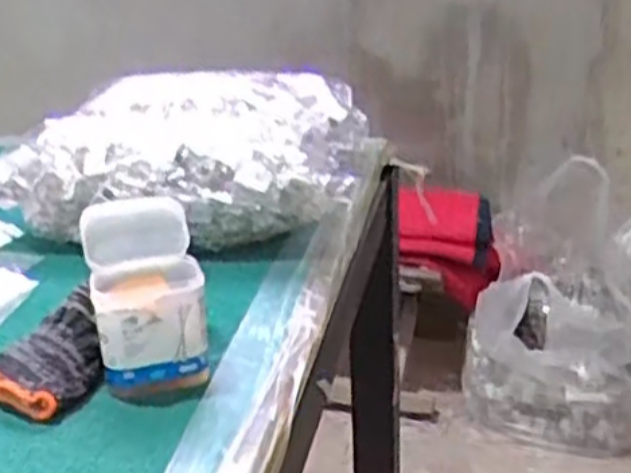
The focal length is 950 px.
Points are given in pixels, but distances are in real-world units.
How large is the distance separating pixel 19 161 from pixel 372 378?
0.528 m

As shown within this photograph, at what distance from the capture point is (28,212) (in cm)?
77.4

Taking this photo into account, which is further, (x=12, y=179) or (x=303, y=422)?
(x=12, y=179)

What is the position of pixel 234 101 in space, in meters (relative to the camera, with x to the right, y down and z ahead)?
(-0.075, -0.125, 0.876)

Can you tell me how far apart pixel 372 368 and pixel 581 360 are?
1.524ft

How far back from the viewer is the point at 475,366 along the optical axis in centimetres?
157.8

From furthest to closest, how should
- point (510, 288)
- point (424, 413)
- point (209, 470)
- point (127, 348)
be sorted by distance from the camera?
point (424, 413), point (510, 288), point (127, 348), point (209, 470)

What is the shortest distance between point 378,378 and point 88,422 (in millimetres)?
637

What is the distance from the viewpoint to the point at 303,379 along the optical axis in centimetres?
58.8

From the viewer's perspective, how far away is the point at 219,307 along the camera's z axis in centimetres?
66.2

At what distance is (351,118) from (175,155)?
233 millimetres

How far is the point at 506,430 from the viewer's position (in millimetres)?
1542

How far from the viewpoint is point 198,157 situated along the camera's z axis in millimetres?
737

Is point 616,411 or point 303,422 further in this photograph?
point 616,411

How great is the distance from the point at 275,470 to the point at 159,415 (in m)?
0.081

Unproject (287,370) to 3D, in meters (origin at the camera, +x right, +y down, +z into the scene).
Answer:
(-0.017, 0.082, 0.584)

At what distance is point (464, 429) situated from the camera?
1.536 metres

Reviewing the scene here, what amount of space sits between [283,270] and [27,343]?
0.214m

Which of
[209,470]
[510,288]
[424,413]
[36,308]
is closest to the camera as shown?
[209,470]

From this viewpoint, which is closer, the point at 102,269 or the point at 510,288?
the point at 102,269

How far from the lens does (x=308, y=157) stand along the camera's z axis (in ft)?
2.475

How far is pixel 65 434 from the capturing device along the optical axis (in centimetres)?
52.6

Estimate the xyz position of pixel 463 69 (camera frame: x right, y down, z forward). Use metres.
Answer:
(0.224, -0.254, 1.453)
